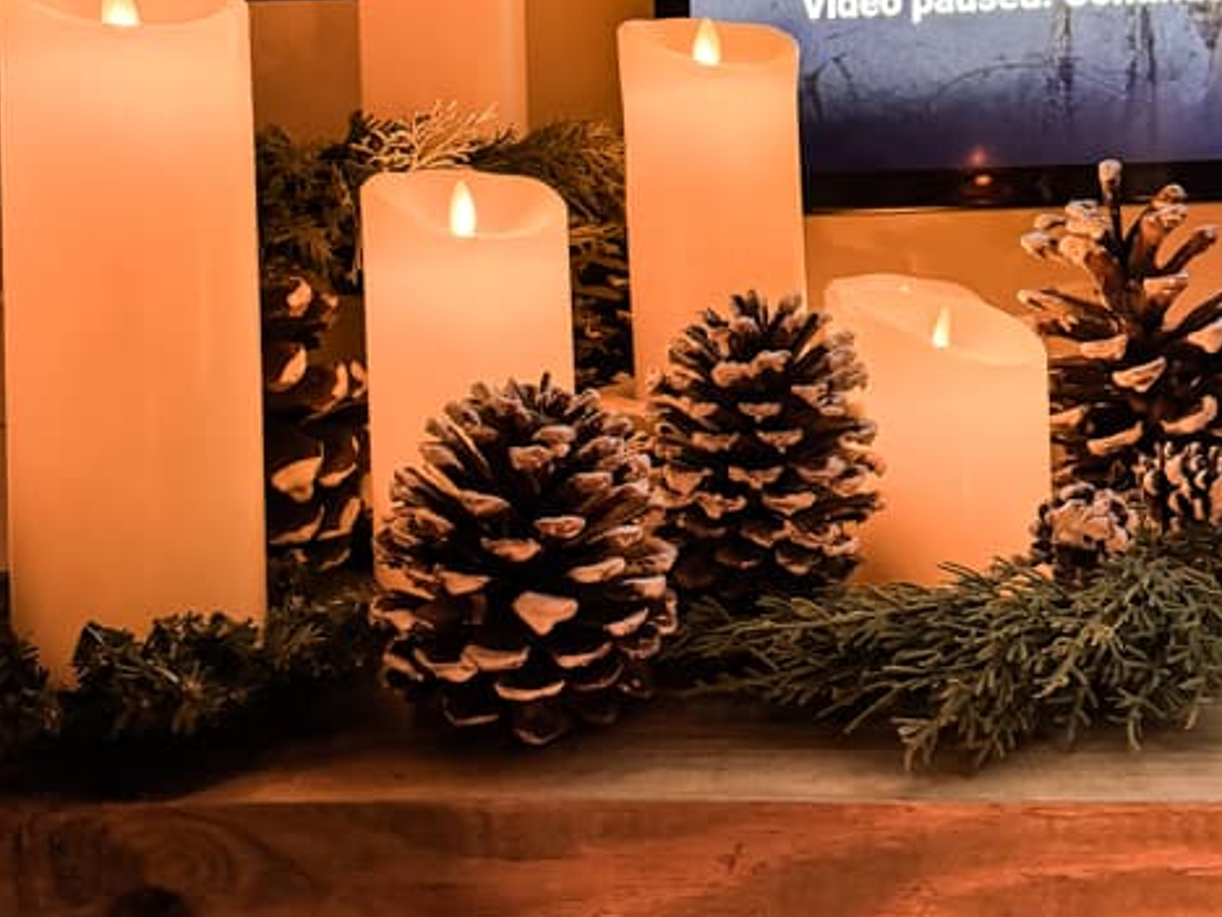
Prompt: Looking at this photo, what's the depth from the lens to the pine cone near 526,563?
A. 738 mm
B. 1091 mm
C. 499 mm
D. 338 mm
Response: A

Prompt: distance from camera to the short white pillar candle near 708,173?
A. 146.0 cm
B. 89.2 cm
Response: B

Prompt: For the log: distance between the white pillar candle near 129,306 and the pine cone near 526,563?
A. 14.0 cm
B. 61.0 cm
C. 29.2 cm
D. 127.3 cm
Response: A

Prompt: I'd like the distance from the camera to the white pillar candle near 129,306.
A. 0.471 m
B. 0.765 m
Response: B

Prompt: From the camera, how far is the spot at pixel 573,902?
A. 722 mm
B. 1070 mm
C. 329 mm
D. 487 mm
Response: A

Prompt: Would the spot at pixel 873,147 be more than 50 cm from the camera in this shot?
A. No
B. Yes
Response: B

